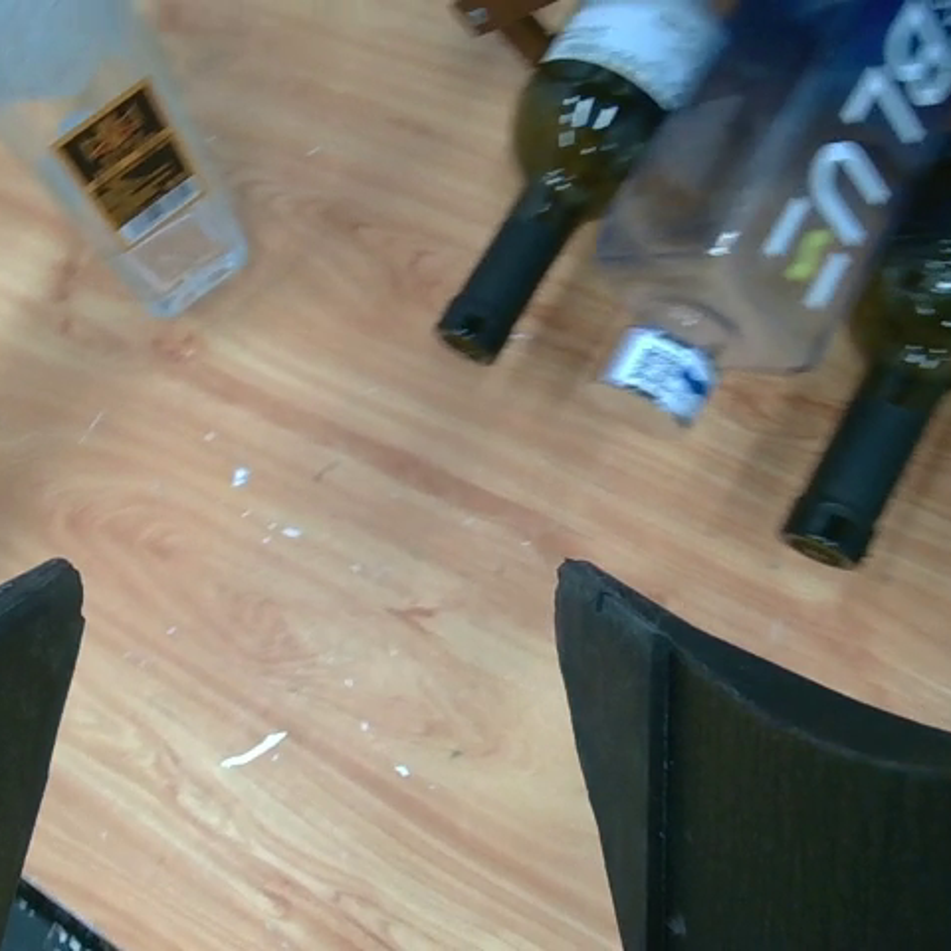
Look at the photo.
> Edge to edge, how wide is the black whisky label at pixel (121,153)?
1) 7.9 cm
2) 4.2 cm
2
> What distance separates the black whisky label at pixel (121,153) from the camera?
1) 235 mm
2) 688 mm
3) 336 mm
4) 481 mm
3
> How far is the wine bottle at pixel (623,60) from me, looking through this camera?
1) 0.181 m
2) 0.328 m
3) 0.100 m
2
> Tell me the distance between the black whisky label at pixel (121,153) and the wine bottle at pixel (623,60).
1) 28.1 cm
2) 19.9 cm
2
